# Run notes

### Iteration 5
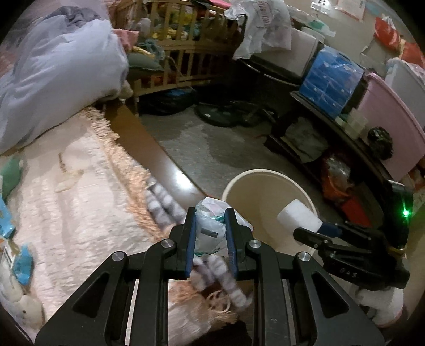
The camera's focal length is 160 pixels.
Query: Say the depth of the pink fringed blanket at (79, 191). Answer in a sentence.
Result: That's 191mm.
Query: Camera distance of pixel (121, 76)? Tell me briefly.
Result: 282mm.

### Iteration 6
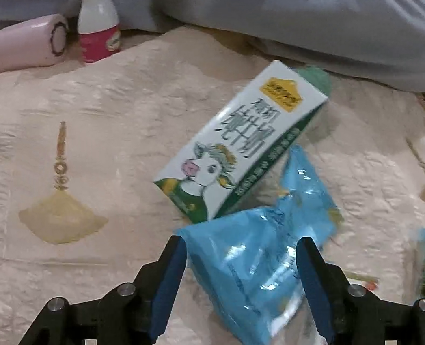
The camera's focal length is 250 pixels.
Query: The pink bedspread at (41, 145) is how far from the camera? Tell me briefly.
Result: Looks like 179mm.
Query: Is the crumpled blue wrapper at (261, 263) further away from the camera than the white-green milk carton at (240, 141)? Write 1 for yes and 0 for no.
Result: 0
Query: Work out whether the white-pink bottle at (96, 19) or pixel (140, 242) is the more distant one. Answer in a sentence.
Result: The white-pink bottle at (96, 19) lies farther out.
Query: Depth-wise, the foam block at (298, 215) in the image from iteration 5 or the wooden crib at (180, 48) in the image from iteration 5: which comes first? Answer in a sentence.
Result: The foam block is the nearer one.
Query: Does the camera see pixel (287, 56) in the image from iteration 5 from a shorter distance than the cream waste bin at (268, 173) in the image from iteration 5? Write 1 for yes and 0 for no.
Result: 0

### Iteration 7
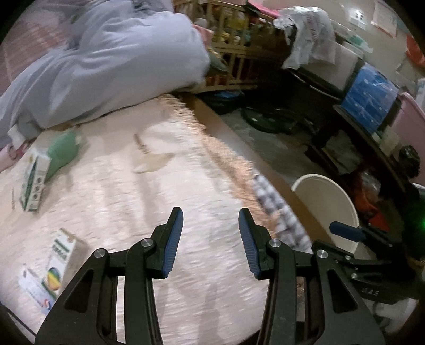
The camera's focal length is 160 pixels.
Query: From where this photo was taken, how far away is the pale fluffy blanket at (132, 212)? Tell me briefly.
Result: Depth: 201mm.
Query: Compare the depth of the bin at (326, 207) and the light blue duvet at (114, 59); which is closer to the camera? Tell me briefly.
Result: The light blue duvet.
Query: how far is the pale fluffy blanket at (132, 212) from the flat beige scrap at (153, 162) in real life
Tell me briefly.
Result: About 87mm apart.
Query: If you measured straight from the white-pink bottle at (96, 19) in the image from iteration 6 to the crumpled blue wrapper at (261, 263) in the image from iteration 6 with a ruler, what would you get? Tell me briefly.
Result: Estimated: 277mm.
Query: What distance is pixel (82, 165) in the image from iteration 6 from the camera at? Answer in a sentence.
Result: I'd say 181mm.
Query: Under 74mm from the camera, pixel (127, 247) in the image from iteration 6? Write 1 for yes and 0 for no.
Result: 0
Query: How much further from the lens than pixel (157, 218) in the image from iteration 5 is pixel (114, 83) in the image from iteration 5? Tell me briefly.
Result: 90mm more distance.
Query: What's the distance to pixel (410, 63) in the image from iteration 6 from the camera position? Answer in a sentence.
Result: I'd say 203mm.
